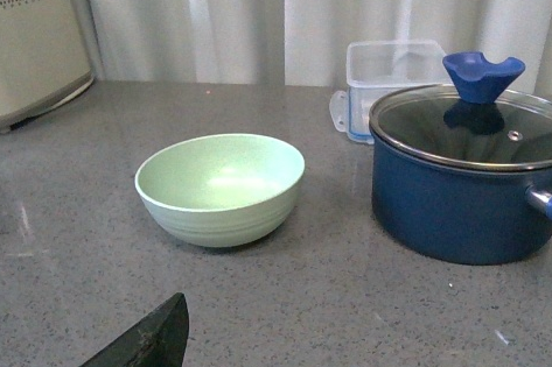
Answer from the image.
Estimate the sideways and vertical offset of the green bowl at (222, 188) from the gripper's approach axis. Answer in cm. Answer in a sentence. The in-plane displacement from the gripper axis to the green bowl at (222, 188) amounts to 10.9 cm left and 13.2 cm down.
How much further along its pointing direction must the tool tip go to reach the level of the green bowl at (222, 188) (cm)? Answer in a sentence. Only counting the approach direction, the green bowl is forward of the fingertip plane by 29.9 cm.
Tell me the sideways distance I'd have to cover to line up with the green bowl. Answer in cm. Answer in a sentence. Taken left-right from the claw, the green bowl is located 10.9 cm left.
